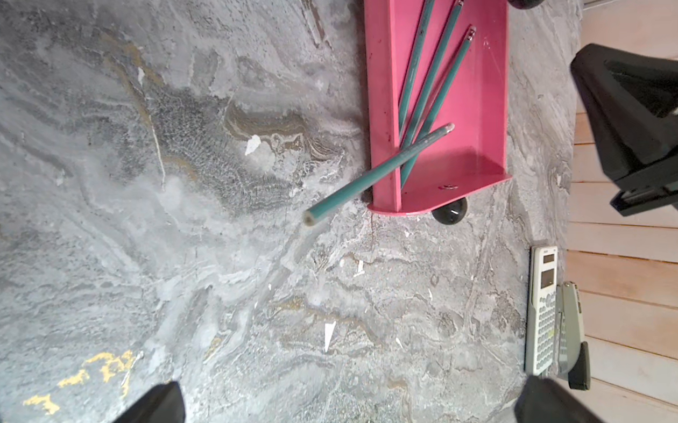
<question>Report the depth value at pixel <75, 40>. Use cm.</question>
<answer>14.7 cm</answer>
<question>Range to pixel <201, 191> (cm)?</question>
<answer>18.7 cm</answer>
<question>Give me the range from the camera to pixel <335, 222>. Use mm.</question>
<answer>249 mm</answer>
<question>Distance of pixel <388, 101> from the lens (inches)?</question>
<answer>8.9 in</answer>
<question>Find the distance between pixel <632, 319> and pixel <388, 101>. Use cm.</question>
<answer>62.8 cm</answer>
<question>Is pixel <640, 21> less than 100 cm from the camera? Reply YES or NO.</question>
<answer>YES</answer>
